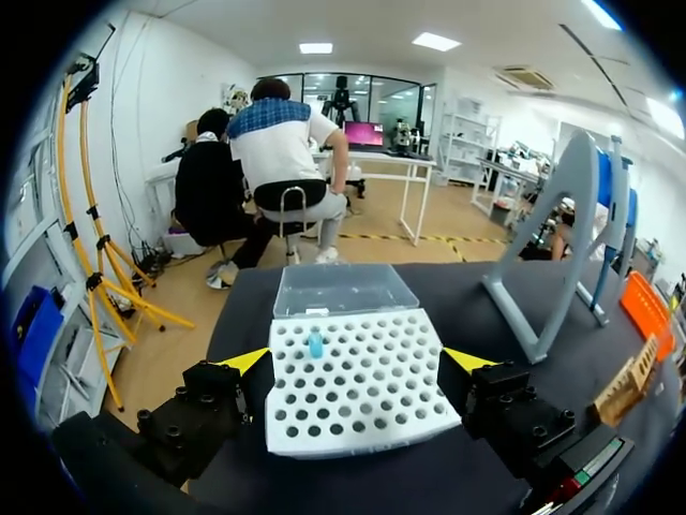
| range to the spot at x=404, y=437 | 4.1in |
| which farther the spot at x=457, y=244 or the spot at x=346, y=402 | The spot at x=457, y=244 |
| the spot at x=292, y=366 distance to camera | 5.6in |
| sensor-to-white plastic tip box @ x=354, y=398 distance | 5.0in |
